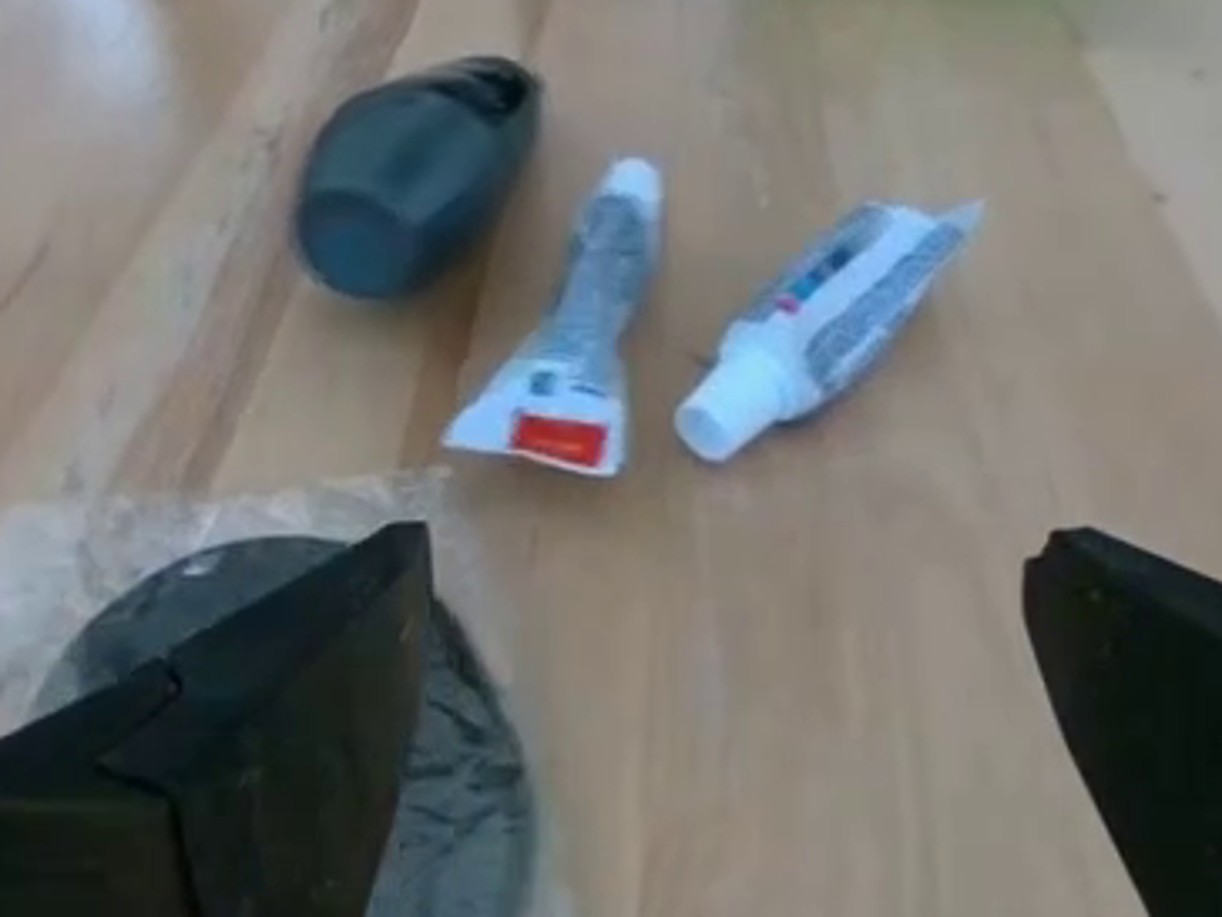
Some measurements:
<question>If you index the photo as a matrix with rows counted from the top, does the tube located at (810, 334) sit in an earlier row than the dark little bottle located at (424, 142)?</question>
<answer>no</answer>
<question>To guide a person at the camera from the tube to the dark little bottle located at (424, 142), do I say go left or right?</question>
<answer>left</answer>
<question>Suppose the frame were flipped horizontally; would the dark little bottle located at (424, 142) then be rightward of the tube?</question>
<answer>yes</answer>
